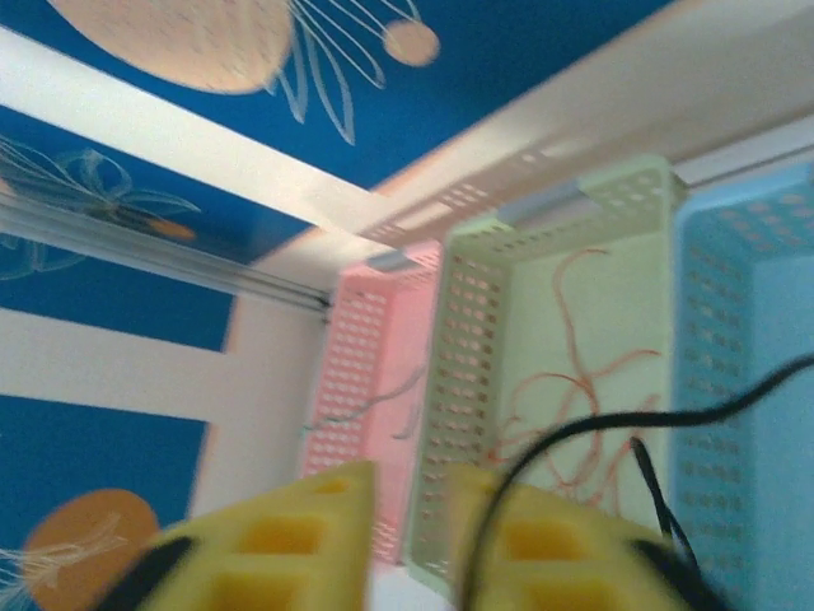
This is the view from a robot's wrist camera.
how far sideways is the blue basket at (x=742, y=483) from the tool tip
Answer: Maybe 190 mm to the right.
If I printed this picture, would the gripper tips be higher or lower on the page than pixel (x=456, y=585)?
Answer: The gripper tips are higher in the picture.
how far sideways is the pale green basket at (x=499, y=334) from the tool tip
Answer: About 84 mm to the right, I think.
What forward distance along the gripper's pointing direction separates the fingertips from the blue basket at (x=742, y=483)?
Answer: Approx. 139 mm.
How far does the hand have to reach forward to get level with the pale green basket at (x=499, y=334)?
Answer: Approx. 341 mm.
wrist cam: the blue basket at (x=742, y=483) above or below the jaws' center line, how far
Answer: Roughly 145 mm down.
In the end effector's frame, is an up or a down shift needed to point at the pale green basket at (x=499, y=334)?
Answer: It's down in the gripper's frame.
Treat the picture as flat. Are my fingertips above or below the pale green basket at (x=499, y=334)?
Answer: In the picture, the fingertips are below the pale green basket at (x=499, y=334).
